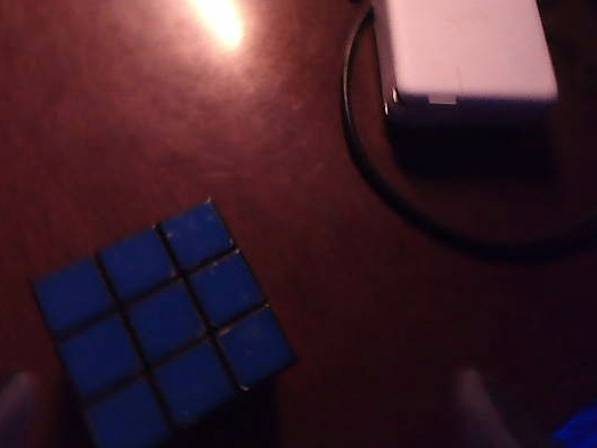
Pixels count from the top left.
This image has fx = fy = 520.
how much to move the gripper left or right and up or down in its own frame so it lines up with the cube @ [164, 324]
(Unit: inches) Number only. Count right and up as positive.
(-1.1, -1.3)
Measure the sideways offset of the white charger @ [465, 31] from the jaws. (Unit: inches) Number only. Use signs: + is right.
3.4
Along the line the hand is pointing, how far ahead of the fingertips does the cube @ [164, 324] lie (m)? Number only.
0.040
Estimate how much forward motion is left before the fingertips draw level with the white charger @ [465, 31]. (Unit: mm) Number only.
186
